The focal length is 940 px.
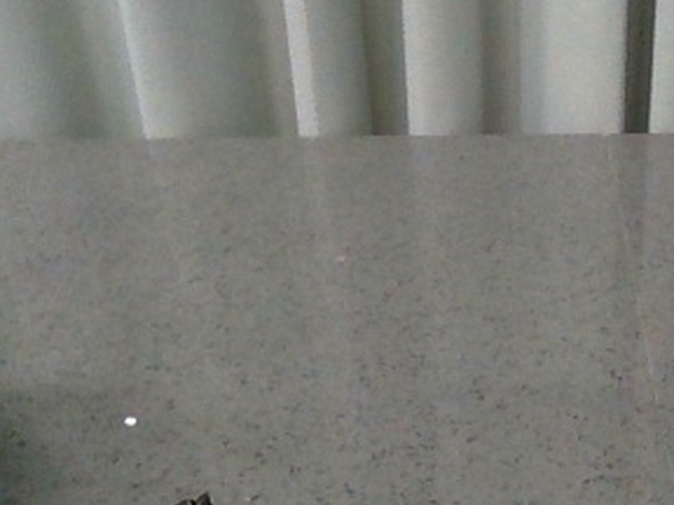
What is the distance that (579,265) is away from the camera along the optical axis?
481 mm

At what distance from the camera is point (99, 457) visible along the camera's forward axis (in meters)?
0.376

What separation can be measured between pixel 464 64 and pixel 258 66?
15.8cm

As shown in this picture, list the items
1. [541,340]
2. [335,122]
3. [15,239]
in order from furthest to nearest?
[335,122] > [15,239] > [541,340]

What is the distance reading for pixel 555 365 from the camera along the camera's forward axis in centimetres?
39.9

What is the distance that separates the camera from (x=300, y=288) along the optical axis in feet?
1.589

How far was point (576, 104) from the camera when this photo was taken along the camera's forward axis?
0.668 m

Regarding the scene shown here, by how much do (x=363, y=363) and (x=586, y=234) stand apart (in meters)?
0.171

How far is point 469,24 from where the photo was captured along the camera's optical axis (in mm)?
660

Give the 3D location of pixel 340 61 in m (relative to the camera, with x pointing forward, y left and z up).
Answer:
(0.691, -0.005, 0.137)

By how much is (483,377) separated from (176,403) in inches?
5.10

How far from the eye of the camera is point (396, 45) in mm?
689

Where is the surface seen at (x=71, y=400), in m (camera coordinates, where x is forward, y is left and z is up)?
(0.414, 0.111, -0.064)

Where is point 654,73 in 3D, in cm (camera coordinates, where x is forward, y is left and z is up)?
(64.3, -22.4, 12.8)

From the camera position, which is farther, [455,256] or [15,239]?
[15,239]

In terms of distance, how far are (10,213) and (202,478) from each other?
1.007 feet

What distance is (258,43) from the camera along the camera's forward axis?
71.8 centimetres

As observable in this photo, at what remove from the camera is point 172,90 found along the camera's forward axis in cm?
71.2

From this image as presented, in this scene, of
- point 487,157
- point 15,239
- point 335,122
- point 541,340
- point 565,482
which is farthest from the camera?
point 335,122

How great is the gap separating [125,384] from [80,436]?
0.037 metres

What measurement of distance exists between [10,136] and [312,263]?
0.335 m

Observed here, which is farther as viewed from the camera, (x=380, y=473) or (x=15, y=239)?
(x=15, y=239)

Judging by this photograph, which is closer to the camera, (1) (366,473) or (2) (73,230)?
(1) (366,473)
